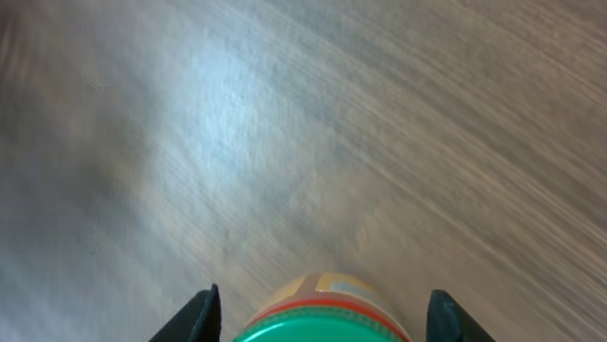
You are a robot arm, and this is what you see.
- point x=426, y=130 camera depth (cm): 22.7
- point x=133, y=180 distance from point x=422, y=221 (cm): 15.7
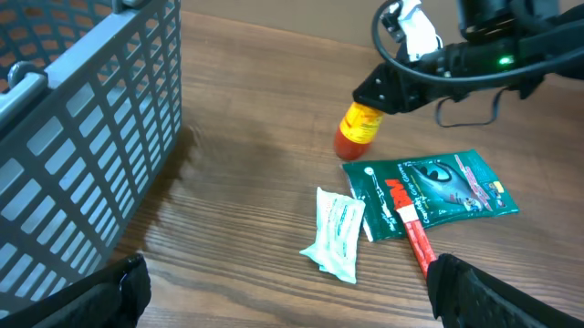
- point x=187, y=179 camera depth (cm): 44.8
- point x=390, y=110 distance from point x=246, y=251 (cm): 26.8
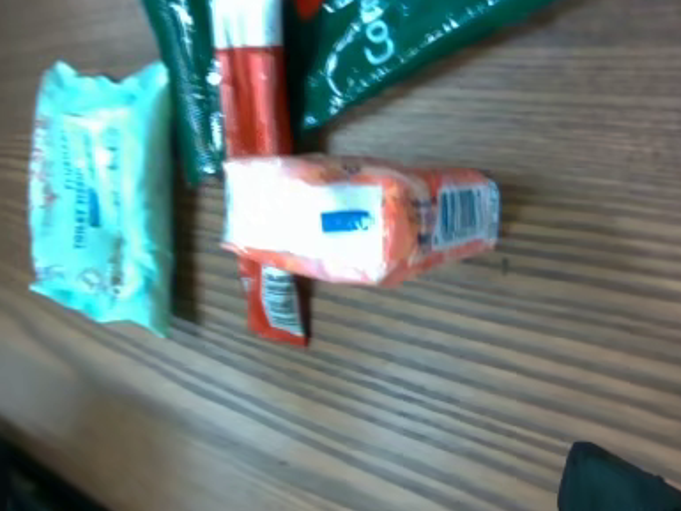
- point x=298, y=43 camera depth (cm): 20.4
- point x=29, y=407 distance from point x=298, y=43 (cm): 33.2
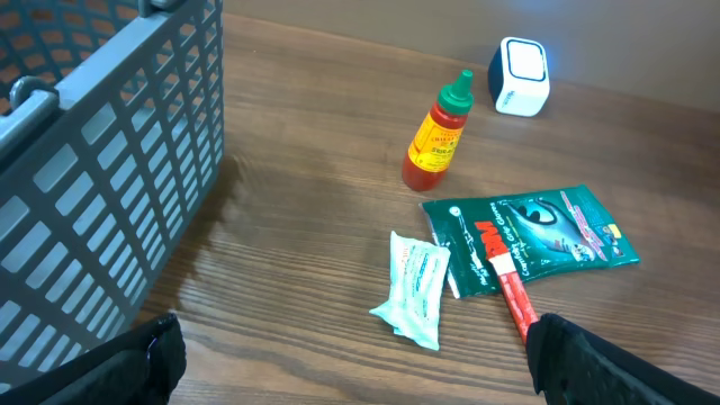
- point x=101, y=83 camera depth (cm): 18.2
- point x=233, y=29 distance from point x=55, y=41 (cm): 31.3
